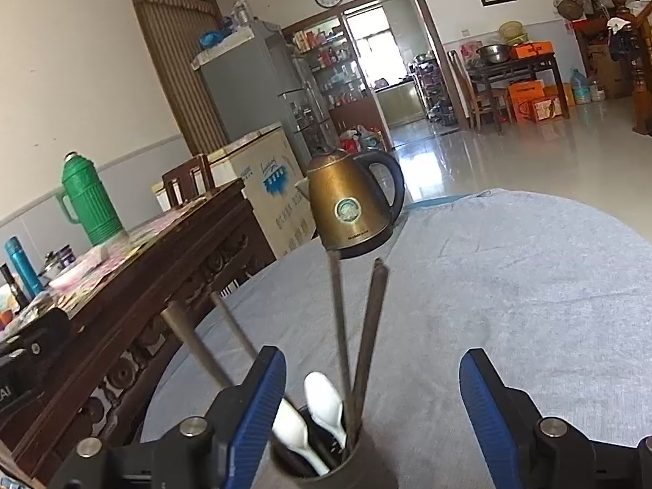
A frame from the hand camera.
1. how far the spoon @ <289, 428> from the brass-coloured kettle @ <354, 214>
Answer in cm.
approximately 53.0 centimetres
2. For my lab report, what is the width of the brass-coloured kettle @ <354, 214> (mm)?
approximately 211 millimetres
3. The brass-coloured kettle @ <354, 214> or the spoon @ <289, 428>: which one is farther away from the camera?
the brass-coloured kettle
